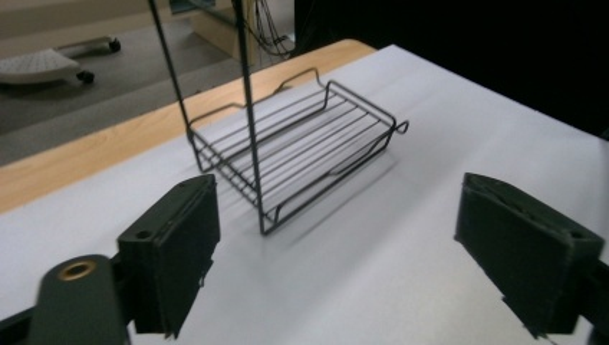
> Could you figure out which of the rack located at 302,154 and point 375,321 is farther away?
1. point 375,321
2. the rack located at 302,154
2.
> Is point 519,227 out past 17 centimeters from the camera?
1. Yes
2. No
2.
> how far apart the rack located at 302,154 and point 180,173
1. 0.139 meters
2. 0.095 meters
1.
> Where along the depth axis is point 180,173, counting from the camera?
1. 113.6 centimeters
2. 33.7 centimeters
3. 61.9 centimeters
2.
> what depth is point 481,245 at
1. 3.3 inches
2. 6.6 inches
1.
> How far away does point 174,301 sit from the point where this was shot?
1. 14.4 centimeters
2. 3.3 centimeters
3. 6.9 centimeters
3.
